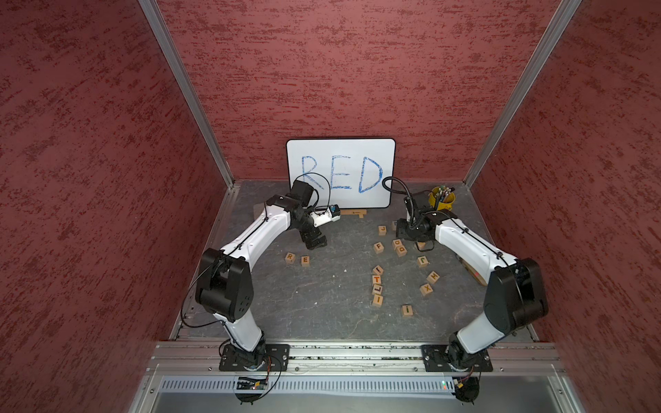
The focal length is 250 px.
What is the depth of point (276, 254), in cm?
97.9
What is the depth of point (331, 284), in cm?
90.6
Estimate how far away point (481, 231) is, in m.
1.062
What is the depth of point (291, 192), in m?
0.707
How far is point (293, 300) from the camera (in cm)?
87.0
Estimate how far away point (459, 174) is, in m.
1.245
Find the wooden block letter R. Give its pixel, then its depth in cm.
(290, 258), 94.1 cm
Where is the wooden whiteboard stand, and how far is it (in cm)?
(361, 212), 105.4 cm
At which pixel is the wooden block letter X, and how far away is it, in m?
(425, 289), 0.867 m
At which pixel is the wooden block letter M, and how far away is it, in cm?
(433, 276), 89.8 cm
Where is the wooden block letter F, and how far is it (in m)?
(379, 248), 0.967 m
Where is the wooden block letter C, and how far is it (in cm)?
(422, 261), 93.2 cm
